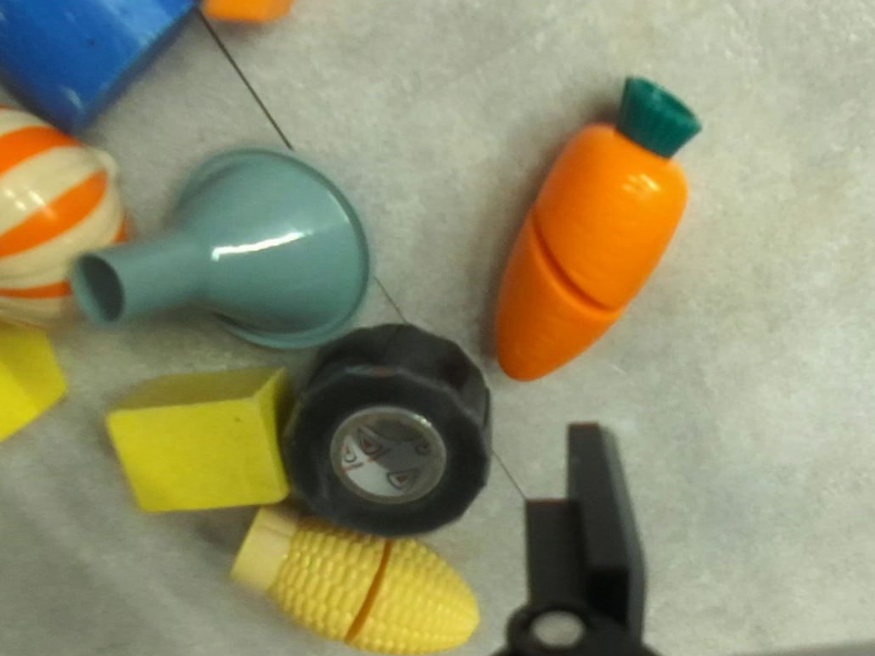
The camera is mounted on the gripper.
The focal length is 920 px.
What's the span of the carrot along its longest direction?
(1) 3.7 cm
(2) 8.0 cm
2
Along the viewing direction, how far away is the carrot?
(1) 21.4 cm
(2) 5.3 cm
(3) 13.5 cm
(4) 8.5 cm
1
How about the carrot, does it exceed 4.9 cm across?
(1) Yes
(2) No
2
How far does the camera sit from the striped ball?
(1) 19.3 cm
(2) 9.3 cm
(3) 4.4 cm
1
